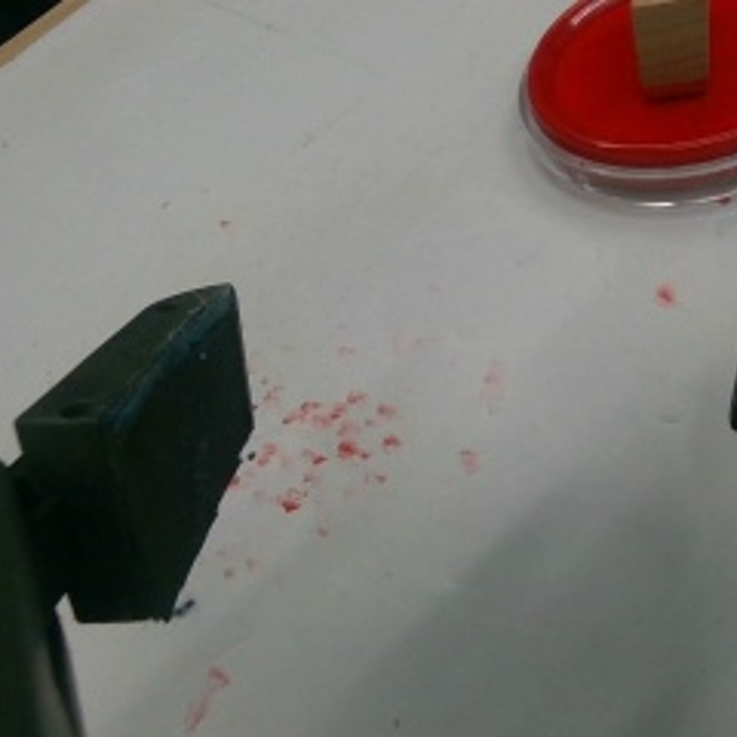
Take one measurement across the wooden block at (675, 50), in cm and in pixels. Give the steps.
Physical size: about 1.5 cm
Edges: (637, 50), (707, 50)
Apparent size = 707 - 637 = 70 px
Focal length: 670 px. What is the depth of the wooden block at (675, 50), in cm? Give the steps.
Depth = focal length * physical size / apparent size = 670 * 1.5 / 70 = 14.4 cm
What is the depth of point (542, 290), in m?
0.155
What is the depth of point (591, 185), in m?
0.163
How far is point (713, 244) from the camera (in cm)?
14.7
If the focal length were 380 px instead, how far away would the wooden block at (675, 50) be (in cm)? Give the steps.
Depth = focal length * physical size / apparent size = 380 * 1.5 / 70 = 8.1 cm
